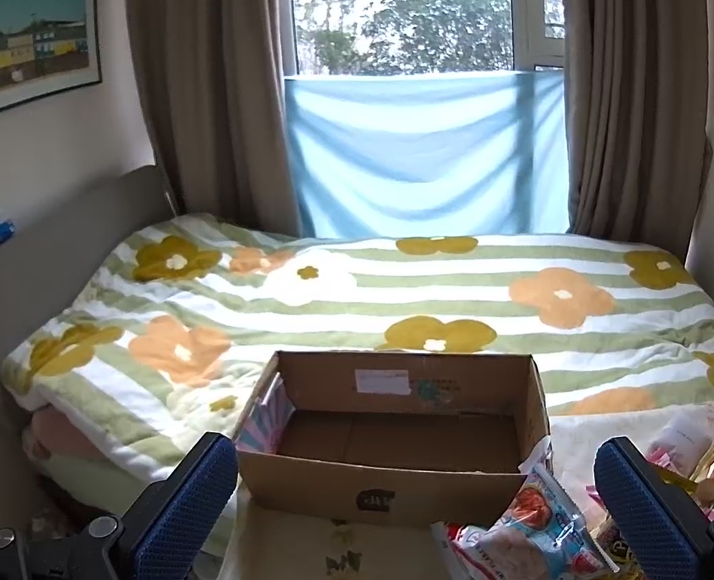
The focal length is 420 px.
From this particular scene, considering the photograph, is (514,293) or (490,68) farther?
(490,68)

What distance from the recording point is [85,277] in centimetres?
120.1

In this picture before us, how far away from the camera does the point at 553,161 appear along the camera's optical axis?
1.494 meters

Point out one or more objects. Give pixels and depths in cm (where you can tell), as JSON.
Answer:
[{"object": "flowered green-striped blanket", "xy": [418, 303], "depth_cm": 112.0}, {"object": "curtained window", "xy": [411, 0]}, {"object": "headboard shelf", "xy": [19, 268]}, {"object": "light blue packet", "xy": [528, 550], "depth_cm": 25.7}]

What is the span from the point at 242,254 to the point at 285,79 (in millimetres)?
724

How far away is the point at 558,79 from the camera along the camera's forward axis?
1330 millimetres

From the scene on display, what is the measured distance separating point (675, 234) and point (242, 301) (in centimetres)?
154.3

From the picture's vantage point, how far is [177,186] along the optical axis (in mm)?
1635

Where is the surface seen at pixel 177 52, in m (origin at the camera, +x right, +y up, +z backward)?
(-0.722, 0.909, -1.345)

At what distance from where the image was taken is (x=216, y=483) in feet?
0.334

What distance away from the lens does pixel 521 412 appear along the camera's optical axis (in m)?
0.464

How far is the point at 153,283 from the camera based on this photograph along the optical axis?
1232mm

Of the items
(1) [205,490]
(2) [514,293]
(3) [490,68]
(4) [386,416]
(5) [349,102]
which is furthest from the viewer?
(5) [349,102]

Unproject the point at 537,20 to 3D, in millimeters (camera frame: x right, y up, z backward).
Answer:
(630, 1034, -1254)

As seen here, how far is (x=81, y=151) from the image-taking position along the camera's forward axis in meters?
1.258

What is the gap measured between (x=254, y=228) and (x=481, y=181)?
3.139 feet

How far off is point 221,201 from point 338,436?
4.732ft

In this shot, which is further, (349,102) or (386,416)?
(349,102)
